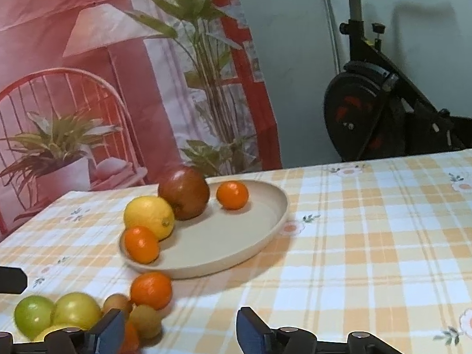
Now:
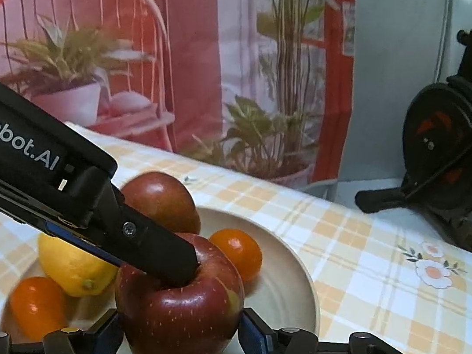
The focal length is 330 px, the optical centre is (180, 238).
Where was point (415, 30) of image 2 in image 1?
[307, 39]
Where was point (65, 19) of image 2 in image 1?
[49, 111]
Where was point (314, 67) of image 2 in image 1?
[237, 100]
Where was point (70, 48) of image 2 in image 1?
[57, 134]
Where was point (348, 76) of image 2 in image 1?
[264, 97]
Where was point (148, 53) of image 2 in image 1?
[116, 125]
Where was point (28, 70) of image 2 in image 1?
[28, 157]
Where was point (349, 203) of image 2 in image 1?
hidden
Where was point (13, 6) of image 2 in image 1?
[6, 108]
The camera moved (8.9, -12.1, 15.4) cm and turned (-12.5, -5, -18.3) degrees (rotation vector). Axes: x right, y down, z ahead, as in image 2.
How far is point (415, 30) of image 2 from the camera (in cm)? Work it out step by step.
In image 1: (307, 39)
Lens distortion: too large to triangulate
Depth by eye ≈ 84.8 cm
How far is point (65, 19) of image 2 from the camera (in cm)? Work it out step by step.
In image 1: (49, 111)
Lens distortion: too large to triangulate
Depth by eye ≈ 48.3 cm
